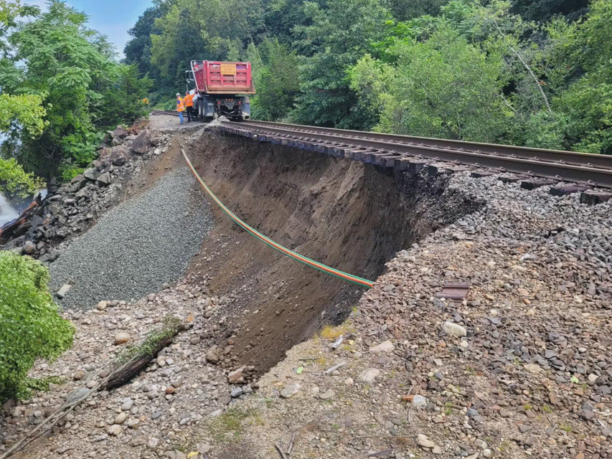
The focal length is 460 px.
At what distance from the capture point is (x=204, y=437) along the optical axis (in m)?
4.02

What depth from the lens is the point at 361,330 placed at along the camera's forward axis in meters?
4.73

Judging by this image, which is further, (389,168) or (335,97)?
(335,97)

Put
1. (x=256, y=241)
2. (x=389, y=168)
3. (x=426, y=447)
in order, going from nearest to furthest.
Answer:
(x=426, y=447) → (x=389, y=168) → (x=256, y=241)

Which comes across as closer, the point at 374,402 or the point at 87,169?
the point at 374,402

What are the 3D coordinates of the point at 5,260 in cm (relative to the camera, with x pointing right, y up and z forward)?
(-400, -41, 599)

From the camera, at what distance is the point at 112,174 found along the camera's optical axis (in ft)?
61.6

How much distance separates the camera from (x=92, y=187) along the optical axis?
18.5m

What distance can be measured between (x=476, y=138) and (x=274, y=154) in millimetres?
5953

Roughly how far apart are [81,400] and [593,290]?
22.7 ft

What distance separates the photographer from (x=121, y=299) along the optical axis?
11741 mm

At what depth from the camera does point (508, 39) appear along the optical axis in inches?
588

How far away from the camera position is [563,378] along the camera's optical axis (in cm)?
377

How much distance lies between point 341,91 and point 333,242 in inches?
578

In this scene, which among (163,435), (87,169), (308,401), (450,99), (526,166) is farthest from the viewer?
(87,169)

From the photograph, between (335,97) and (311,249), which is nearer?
(311,249)

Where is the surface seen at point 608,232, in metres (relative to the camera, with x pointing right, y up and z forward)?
(3.22, -0.03, 5.03)

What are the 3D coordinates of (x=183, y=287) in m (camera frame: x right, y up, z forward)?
(-3.14, -1.49, 11.67)

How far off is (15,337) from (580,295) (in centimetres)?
634

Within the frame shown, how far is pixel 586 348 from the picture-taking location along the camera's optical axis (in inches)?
156

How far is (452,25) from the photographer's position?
68.5 feet

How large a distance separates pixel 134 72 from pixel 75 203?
42.8 feet

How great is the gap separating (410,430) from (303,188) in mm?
8503
